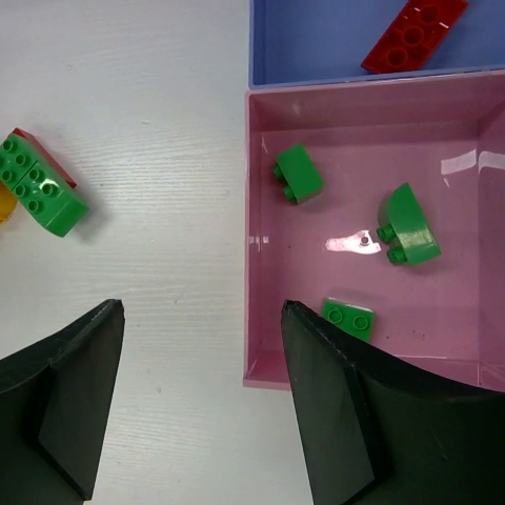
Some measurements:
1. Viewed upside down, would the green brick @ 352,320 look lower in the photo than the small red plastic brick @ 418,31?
no
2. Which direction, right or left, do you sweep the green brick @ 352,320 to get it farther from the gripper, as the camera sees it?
right
